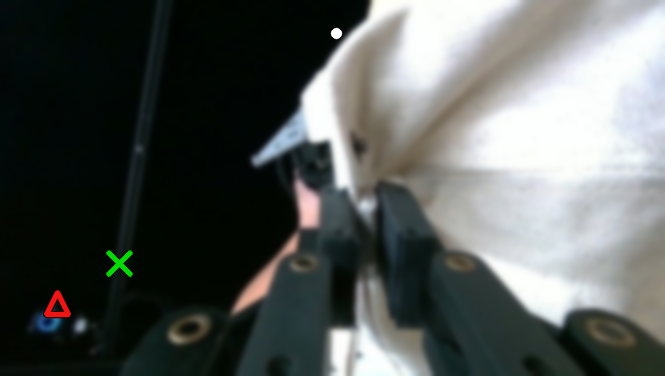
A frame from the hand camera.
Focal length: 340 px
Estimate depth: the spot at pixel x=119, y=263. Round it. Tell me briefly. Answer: 118 centimetres, roughly.
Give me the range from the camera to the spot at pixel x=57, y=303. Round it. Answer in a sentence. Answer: It's 114 centimetres away.
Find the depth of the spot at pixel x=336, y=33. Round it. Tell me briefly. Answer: Approximately 135 centimetres.
